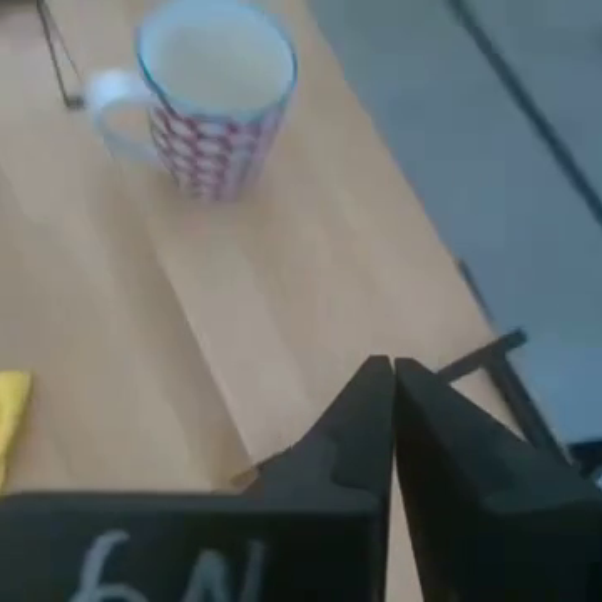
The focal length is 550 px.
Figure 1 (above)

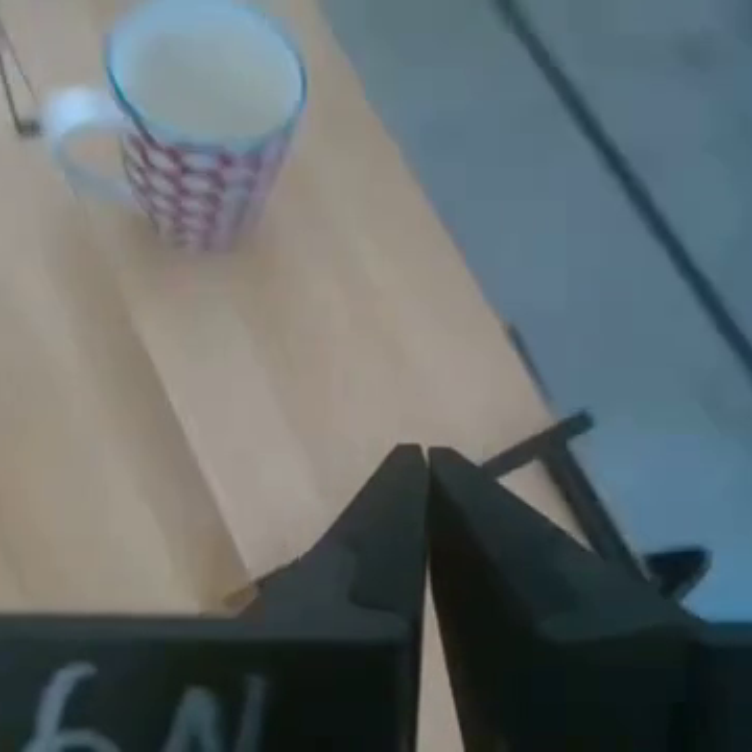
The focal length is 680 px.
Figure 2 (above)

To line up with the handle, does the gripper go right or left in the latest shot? Left
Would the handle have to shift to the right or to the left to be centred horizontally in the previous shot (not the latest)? Right
